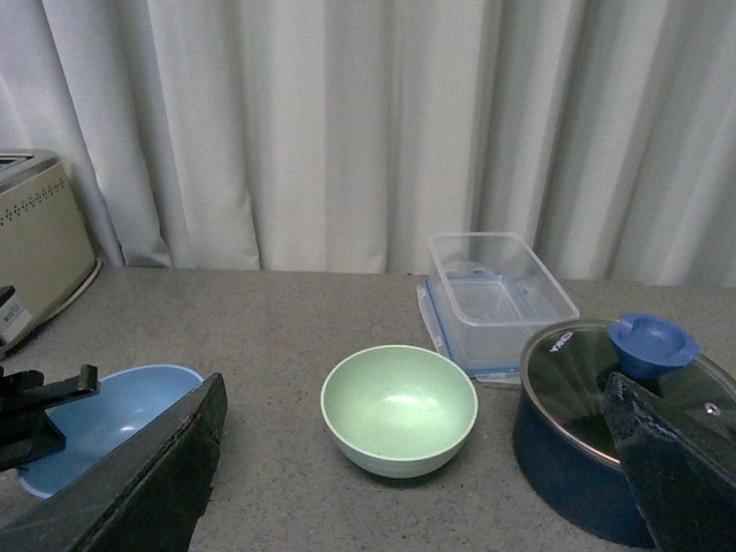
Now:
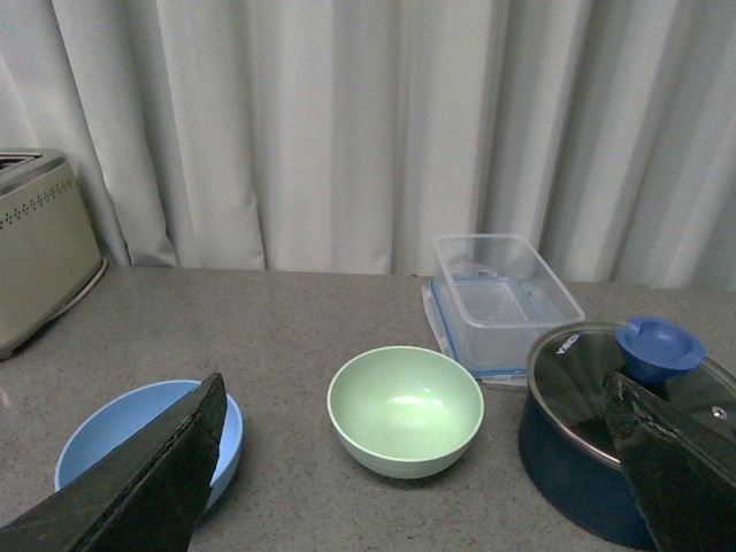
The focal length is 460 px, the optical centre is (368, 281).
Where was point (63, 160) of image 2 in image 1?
[56, 161]
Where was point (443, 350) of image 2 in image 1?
[438, 348]
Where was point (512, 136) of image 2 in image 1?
[506, 134]
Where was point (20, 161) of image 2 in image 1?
[12, 162]
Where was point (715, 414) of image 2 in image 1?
[708, 411]
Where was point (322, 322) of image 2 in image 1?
[317, 322]
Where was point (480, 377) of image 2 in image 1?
[474, 376]
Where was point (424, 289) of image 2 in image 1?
[420, 287]
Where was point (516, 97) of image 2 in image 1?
[510, 94]
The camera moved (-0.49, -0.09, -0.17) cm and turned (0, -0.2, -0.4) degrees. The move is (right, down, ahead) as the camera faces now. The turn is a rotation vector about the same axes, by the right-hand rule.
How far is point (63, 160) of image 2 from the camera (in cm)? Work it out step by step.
Same point in image 1: (56, 161)
Lens distortion: small
With the camera's turn undone = (56, 161) rotated by (0, 0.2, 0.4) degrees = (59, 159)
Parallax in x = 59 - 63 = -4 px, too small to triangulate
Depth ≈ 60.6 cm
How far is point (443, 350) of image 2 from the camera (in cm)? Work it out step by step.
Same point in image 1: (438, 348)
Lens distortion: small
With the camera's turn undone = (438, 348) rotated by (0, 0.2, 0.4) degrees = (439, 349)
Parallax in x = 439 - 443 = -4 px, too small to triangulate
Depth ≈ 52.0 cm
